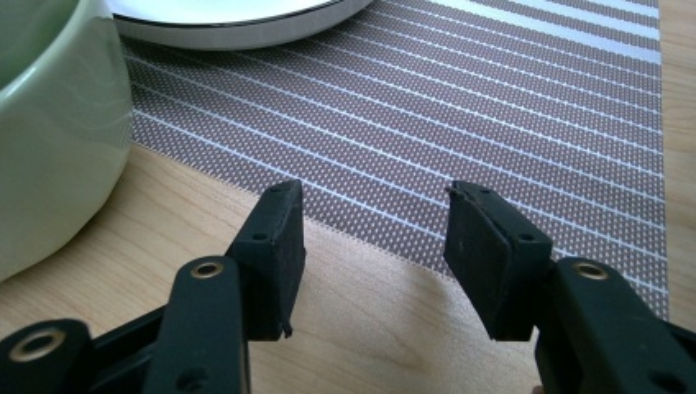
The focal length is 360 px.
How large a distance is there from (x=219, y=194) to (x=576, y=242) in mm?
128

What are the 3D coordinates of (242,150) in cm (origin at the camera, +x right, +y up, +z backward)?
(-4.1, 1.8, -14.0)

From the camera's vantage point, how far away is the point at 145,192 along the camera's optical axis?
12.9cm

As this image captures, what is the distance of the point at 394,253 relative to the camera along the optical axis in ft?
0.391

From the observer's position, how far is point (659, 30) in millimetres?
193

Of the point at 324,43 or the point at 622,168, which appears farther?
the point at 324,43

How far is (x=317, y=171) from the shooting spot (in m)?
0.136

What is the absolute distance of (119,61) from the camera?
0.098 metres

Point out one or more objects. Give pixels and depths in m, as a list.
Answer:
- green bowl (50, 123): 0.075 m
- mat (460, 105): 0.157 m

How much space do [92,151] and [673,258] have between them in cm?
18.4

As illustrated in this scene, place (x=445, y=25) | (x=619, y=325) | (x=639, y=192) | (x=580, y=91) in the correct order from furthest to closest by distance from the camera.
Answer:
(x=445, y=25)
(x=580, y=91)
(x=639, y=192)
(x=619, y=325)

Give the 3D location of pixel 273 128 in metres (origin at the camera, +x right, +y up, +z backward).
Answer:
(-0.030, 0.028, -0.146)

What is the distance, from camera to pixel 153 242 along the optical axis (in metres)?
0.119

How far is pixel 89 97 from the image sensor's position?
0.084m

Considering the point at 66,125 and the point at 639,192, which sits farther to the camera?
the point at 639,192

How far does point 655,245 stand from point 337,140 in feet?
0.395

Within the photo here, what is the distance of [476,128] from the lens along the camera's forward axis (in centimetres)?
15.0

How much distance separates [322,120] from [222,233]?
0.062m
